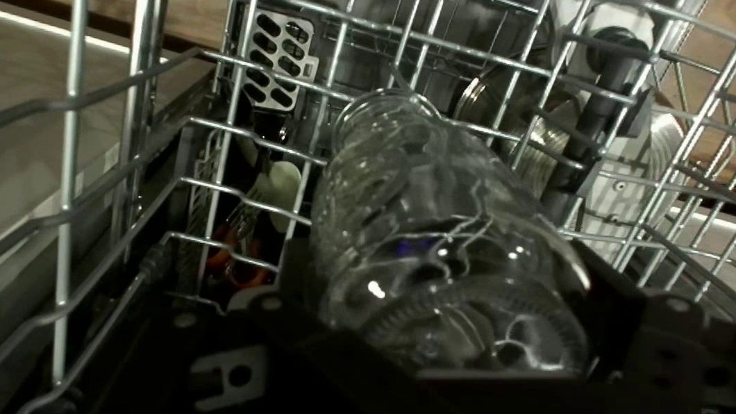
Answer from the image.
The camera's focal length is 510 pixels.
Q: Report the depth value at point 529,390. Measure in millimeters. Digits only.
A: 95
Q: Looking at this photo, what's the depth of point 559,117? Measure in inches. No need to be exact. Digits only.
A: 13
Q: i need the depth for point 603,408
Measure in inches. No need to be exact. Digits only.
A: 3
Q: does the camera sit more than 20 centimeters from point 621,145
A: Yes.
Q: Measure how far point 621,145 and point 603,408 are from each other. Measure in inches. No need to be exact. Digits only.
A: 12
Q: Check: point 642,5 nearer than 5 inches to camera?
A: No.
